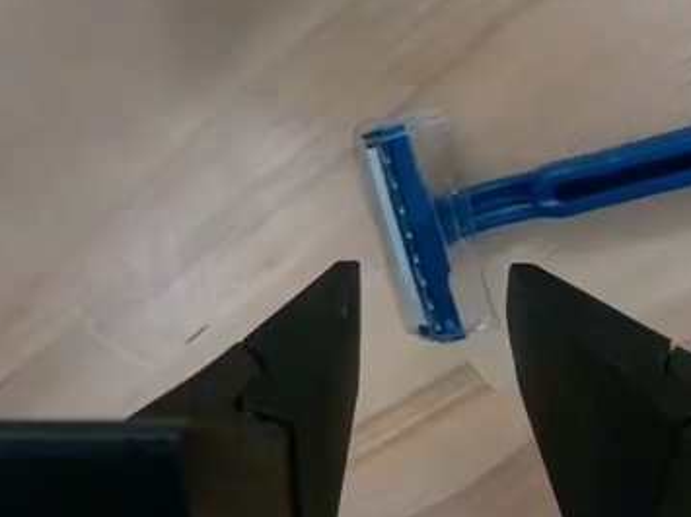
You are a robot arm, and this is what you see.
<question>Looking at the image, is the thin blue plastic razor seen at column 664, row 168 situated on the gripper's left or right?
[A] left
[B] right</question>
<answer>[B] right</answer>
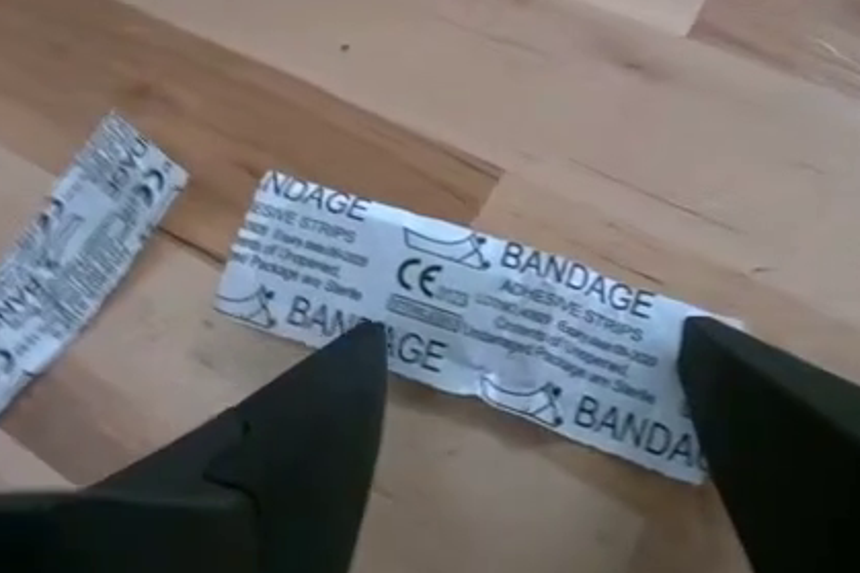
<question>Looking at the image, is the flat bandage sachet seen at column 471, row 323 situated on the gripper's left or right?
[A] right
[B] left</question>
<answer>[B] left</answer>
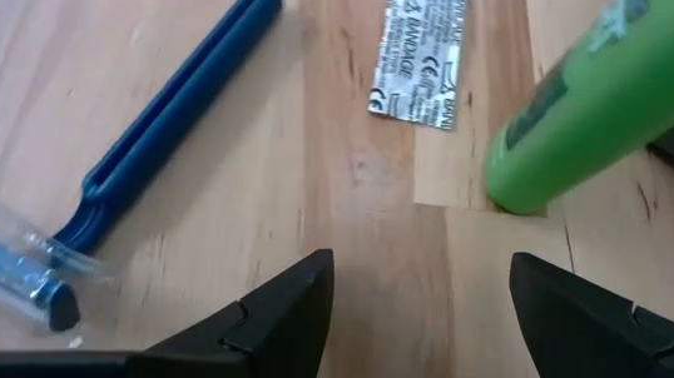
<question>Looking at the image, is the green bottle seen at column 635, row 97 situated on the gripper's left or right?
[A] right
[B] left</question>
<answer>[A] right</answer>
